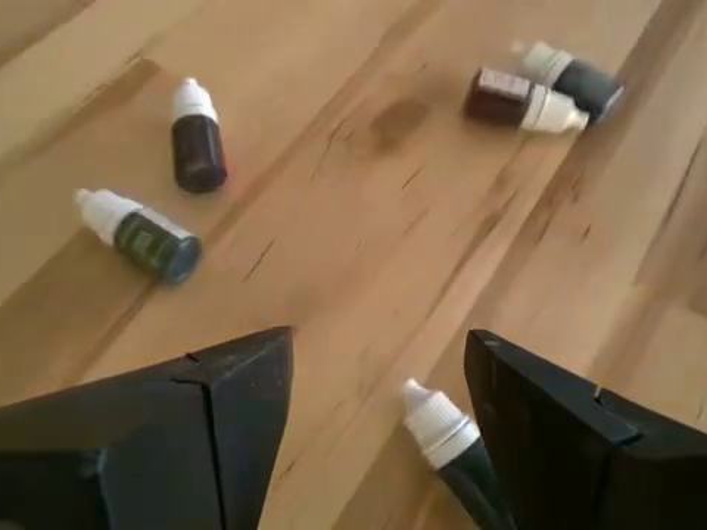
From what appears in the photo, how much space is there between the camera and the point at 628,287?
18.2 cm

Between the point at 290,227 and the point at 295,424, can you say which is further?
the point at 290,227

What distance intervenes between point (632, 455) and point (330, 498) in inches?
4.23

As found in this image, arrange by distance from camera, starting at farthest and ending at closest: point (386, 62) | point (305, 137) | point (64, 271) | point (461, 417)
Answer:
point (386, 62), point (305, 137), point (64, 271), point (461, 417)

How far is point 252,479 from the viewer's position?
0.242ft

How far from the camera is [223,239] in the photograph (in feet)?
0.58

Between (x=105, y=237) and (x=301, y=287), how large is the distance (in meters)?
0.07

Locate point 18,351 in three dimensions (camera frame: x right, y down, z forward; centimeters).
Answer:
(-11.2, 2.9, 15.4)

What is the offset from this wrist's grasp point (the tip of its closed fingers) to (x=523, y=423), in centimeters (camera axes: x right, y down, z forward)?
(2.1, 0.8, -3.0)

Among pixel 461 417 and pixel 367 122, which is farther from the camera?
pixel 367 122

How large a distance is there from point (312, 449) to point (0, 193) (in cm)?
15.3

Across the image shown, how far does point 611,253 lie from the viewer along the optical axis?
0.19 metres

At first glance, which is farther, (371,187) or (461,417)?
(371,187)

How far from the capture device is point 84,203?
0.540ft

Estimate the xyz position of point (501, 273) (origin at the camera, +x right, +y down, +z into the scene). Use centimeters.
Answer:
(5.5, 0.3, 18.1)

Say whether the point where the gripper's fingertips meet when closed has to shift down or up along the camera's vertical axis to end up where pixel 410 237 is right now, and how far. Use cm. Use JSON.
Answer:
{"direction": "up", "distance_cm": 2.9}

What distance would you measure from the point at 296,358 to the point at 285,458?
32 mm

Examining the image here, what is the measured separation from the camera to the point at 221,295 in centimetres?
16.8

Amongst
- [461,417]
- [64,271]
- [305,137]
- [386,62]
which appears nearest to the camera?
[461,417]

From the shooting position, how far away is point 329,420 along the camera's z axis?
0.15m

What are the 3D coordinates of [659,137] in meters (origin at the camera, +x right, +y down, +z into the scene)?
(0.137, -0.057, 0.216)

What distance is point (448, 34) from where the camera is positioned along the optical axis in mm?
235

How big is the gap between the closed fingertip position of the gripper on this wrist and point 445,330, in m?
0.07

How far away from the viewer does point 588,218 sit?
19.4cm

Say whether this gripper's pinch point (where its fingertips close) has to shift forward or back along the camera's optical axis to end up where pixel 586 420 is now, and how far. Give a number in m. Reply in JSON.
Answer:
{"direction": "back", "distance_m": 0.045}

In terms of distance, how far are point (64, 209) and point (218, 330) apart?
7.9cm

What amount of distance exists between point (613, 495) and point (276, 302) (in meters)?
0.13
